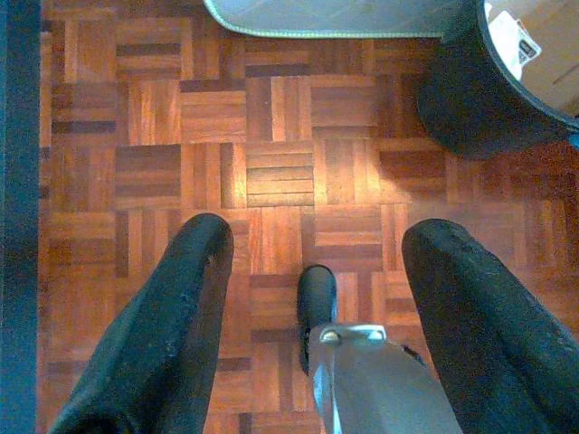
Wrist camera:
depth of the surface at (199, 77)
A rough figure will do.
66cm
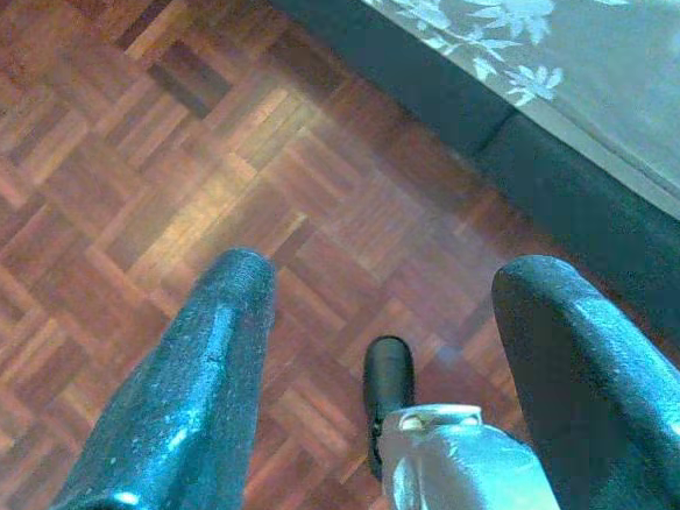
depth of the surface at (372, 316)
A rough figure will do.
68cm
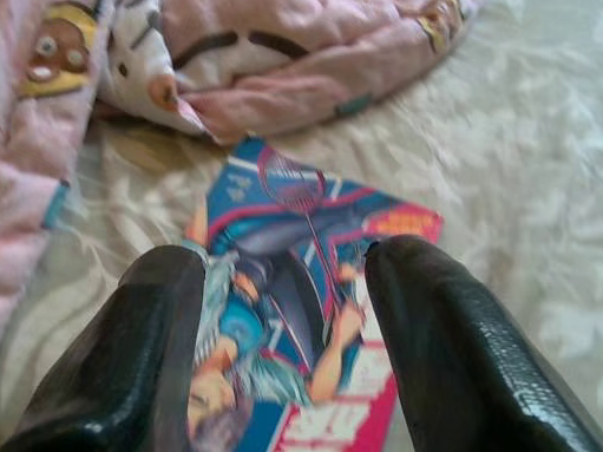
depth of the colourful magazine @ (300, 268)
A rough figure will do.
25cm
